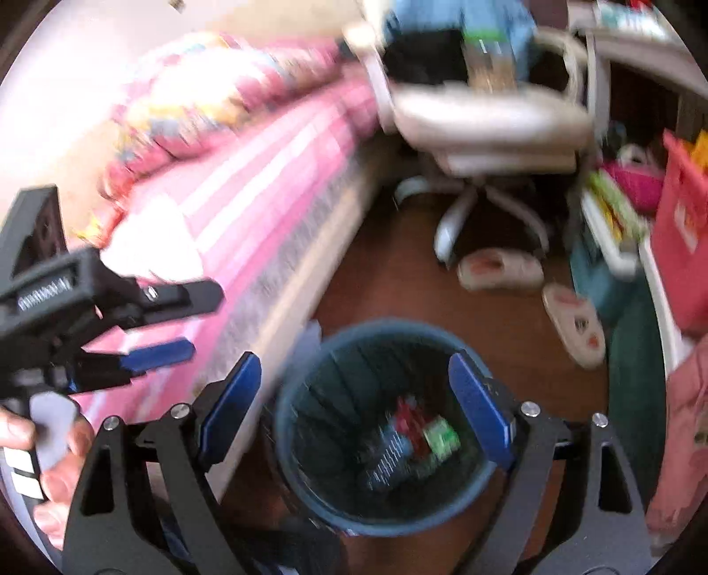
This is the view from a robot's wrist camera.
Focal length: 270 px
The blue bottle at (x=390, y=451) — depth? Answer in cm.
43.0 cm
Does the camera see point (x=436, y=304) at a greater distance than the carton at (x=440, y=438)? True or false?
true
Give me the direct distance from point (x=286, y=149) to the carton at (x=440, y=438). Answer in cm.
61.8 cm
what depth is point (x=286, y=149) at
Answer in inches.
19.5 in
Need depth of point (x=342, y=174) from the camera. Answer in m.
0.653 m
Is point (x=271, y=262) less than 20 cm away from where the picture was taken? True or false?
false
